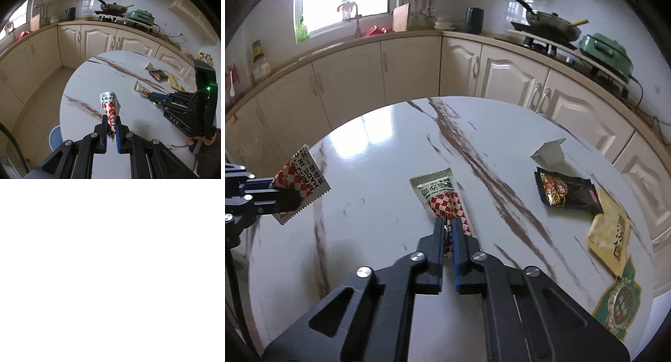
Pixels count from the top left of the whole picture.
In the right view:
<question>Find the depth of the black snack bag seen at [568, 192]. [millimetres] Format: JSON</question>
<answer>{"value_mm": 154}</answer>
<question>Depth check: is the white folded carton seen at [550, 153] in front of the spot at [374, 215] from the camera's point of view? Format: JSON</question>
<answer>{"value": false}</answer>
<question>Estimate how far from the lens the spot at [566, 62] is. [millimetres] Format: JSON</question>
<answer>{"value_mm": 474}</answer>
<question>Estimate the real-world distance between the black snack bag seen at [568, 192] and the white folded carton seen at [550, 153]. [millimetres] Format: JSON</question>
<answer>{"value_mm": 52}</answer>
<question>The spot at [394, 85] or the spot at [320, 104], which one's closer? Format: JSON</question>
<answer>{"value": "spot at [320, 104]"}</answer>
